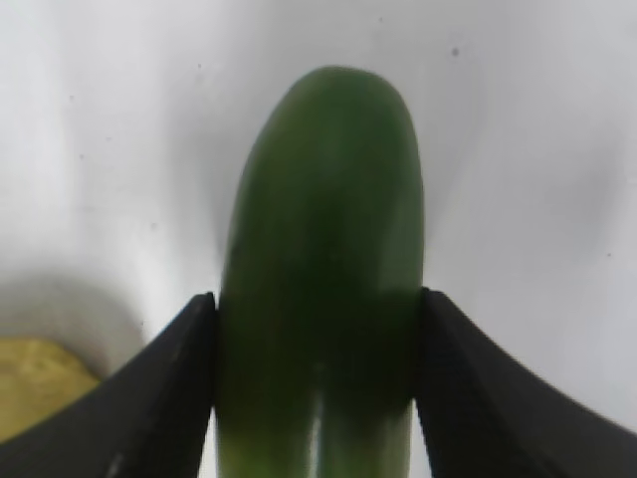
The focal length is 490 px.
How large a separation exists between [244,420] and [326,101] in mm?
73

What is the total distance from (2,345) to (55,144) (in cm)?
5.9

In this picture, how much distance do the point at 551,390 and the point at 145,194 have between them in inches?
4.68

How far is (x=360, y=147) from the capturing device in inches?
4.24

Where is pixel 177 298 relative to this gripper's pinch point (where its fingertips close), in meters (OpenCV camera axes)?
(-0.045, -0.001, 0.036)

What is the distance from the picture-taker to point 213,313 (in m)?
0.107

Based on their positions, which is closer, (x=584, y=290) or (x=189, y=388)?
(x=189, y=388)

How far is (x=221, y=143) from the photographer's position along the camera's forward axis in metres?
0.143

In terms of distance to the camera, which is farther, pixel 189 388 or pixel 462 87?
pixel 462 87

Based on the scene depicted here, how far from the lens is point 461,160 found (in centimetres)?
14.3

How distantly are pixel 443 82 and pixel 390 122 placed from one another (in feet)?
0.101

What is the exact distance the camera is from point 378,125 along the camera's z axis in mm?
112

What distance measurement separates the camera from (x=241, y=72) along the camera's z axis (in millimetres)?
137

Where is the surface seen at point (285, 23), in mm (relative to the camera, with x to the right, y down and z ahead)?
(-10, -54, 133)

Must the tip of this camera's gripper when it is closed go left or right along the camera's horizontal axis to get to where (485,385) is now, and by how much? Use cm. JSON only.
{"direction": "right", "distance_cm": 2.7}

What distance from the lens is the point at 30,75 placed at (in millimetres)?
138

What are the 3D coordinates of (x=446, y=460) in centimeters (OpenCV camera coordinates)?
(2.4, 4.5, 9.3)

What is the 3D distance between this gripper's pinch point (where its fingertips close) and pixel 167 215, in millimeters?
60

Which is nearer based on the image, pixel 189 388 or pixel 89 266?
pixel 189 388

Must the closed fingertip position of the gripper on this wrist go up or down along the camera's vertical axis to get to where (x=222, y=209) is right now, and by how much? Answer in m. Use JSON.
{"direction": "up", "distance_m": 0.029}

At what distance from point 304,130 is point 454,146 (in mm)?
54

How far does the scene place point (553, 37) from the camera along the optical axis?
13.3 cm

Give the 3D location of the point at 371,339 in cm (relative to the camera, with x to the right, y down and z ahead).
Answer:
(1.1, 2.5, 10.3)

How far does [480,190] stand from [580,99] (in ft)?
0.119

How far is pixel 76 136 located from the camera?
0.470 ft
